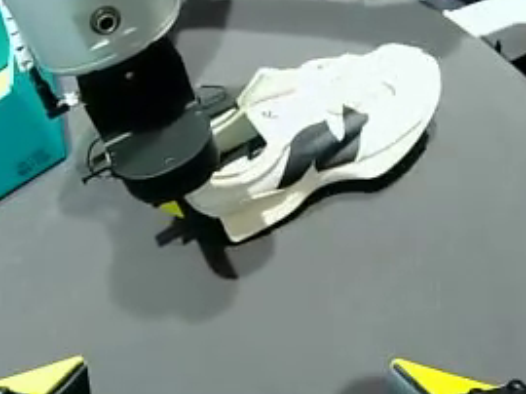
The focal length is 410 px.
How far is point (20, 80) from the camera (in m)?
0.441
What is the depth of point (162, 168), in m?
0.236
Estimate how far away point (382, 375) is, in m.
0.330
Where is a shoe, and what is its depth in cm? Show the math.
Pixel: (330, 121)
Opposite edges: (283, 71), (335, 182)
Apparent size = sqrt((335 - 283)**2 + (182 - 71)**2) = 123 px
Physical size ~ 11.6 cm
Depth = focal length * physical size / apparent size = 410 * 11.6 / 123 = 38.7 cm
